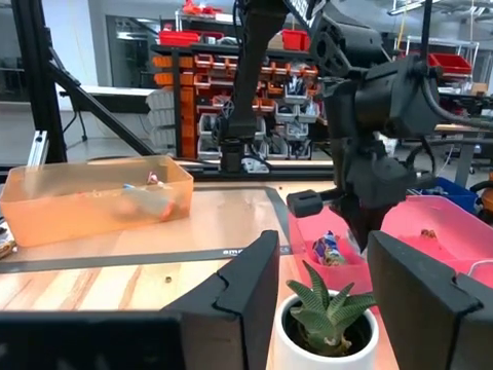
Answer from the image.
**Question:** In which direction and by how much should the end effector translate sideways to align with the pink bin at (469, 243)? Measure in metres.
**Answer:** right by 0.247

**Question:** Quick one: depth of the pink bin? Measure in metres.
**Answer:** 0.479

**Question:** For the tool to point directly at the pink bin, does it move up or down in the camera picture?
**Answer:** down

